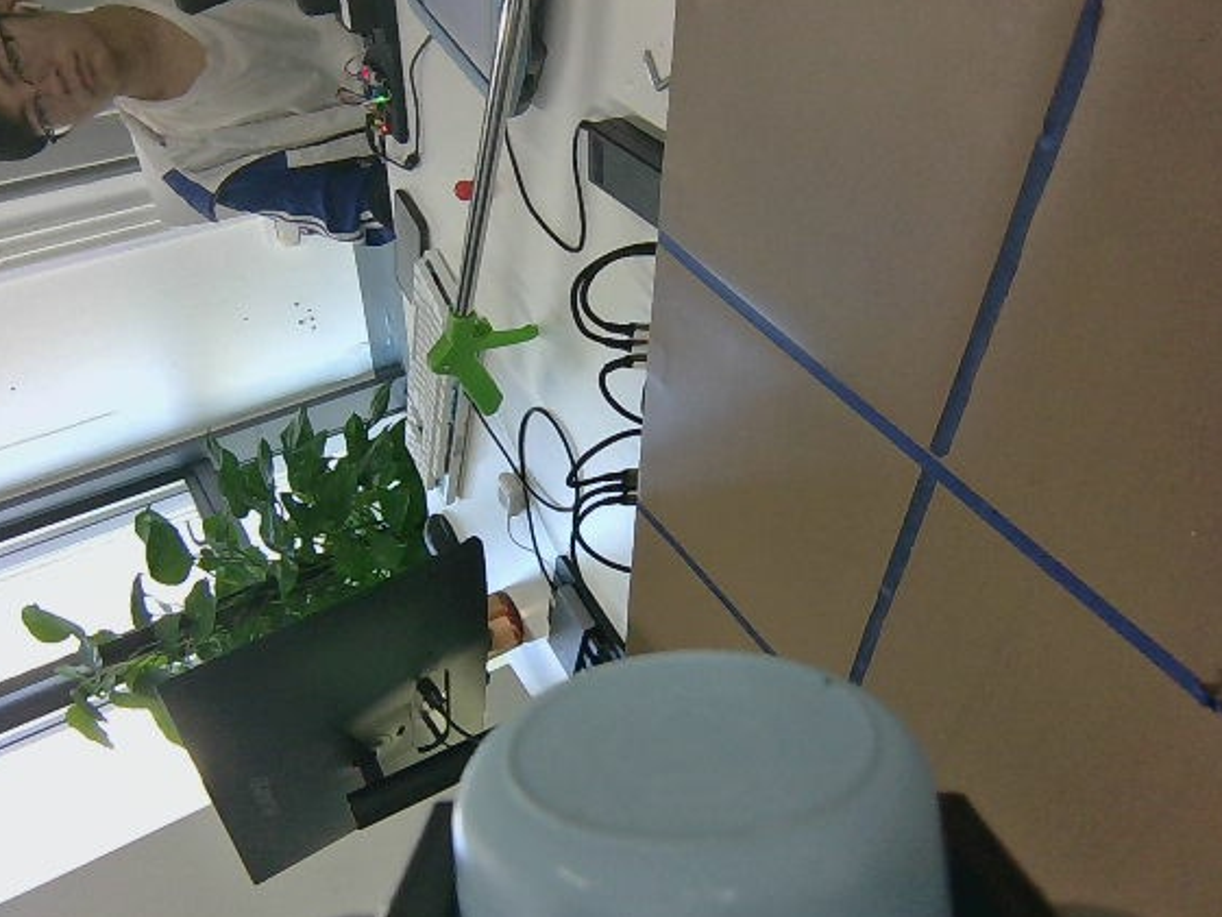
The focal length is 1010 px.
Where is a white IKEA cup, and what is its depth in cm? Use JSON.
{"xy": [695, 824], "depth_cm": 11.1}
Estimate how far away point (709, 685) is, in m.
0.14
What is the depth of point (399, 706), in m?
1.08
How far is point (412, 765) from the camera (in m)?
1.10
